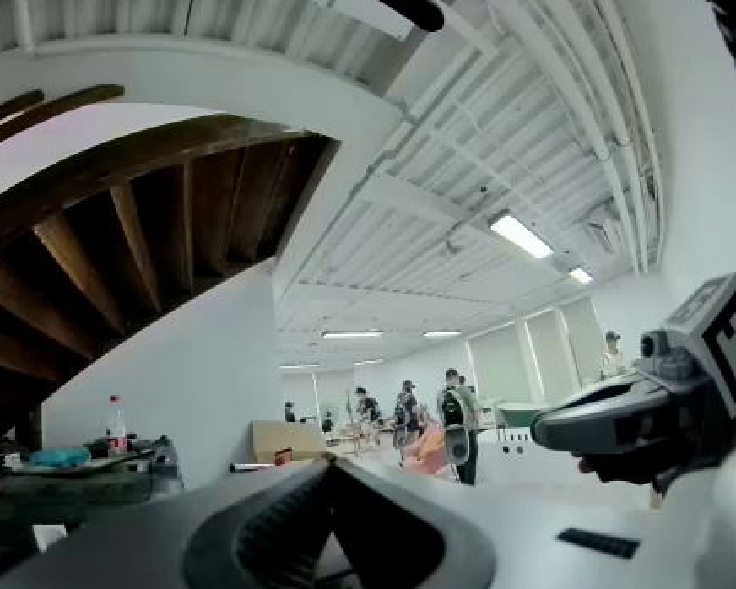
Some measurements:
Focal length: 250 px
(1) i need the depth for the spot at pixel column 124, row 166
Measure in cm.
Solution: 54.3 centimetres
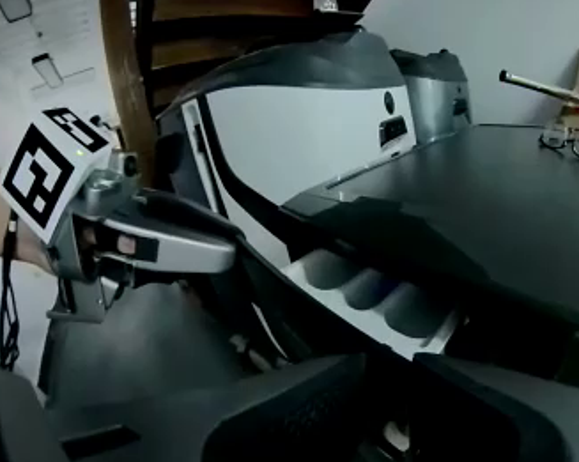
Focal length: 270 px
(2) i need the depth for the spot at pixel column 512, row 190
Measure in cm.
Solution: 14.6 centimetres
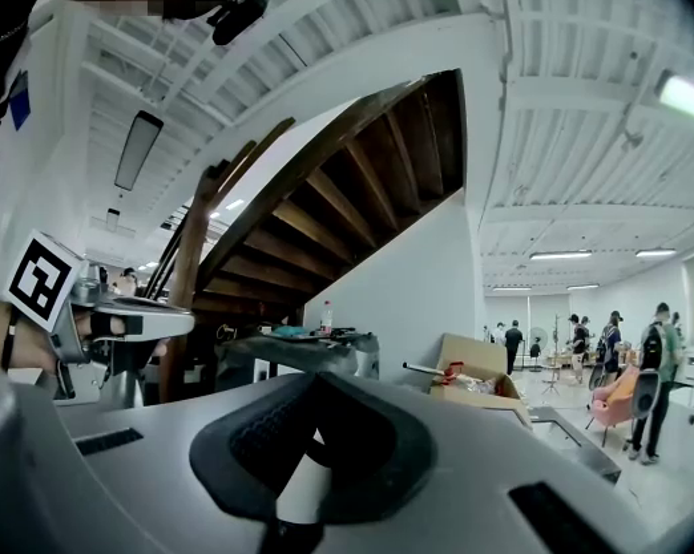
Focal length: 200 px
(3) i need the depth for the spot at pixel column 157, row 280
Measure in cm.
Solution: 149.5 centimetres
